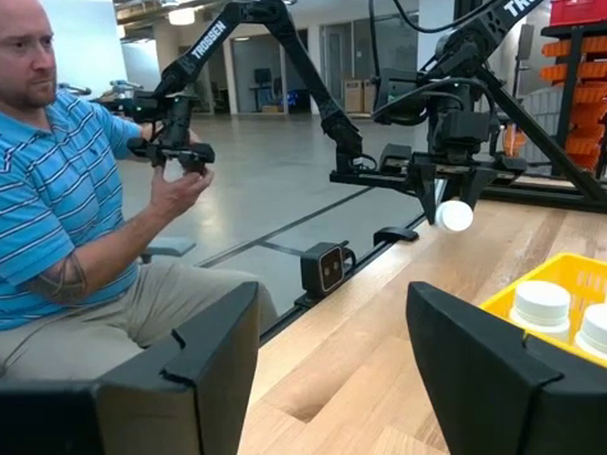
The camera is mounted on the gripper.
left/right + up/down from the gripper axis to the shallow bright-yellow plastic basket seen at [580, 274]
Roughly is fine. 26cm to the right, 12cm down.
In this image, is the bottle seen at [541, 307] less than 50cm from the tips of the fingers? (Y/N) Y.
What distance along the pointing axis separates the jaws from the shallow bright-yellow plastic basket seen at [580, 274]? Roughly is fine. 25cm.
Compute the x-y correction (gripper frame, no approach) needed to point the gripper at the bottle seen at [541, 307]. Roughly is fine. 17cm to the right, 10cm down.
